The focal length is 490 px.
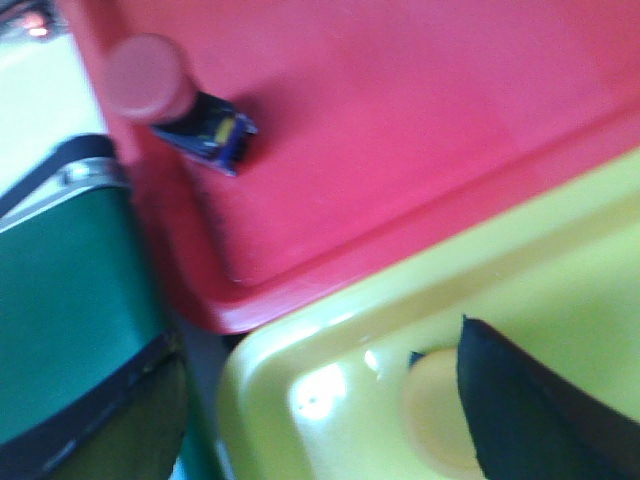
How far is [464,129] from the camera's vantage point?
0.247 metres

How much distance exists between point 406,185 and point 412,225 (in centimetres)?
3.9

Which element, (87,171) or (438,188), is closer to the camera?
(87,171)

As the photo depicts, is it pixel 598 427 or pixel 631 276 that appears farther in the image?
pixel 631 276

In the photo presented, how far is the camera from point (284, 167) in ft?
0.863

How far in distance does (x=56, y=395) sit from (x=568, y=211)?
210mm

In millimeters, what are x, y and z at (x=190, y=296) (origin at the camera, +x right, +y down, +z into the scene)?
(-57, 31, 224)

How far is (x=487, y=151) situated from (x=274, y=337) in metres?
0.135

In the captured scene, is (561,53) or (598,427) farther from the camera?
(561,53)

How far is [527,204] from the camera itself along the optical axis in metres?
0.202

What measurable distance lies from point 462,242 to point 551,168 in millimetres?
49

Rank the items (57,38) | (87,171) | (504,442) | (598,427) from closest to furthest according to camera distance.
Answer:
(598,427) → (504,442) → (87,171) → (57,38)

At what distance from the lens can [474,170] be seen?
24.1 centimetres

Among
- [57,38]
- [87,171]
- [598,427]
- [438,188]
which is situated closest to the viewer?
[598,427]

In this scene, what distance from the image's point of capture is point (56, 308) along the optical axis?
192mm

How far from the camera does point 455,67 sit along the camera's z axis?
10.01 inches

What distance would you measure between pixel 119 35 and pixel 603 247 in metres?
0.279

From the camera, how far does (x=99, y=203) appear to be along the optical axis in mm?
200

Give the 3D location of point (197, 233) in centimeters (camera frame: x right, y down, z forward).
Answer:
(-6.1, 0.3, 25.0)

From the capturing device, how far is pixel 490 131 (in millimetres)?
243

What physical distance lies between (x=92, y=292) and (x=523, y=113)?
210mm

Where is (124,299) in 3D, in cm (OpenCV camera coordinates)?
(-7.3, 2.7, 18.8)

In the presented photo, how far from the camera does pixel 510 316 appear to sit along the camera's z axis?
0.735 ft
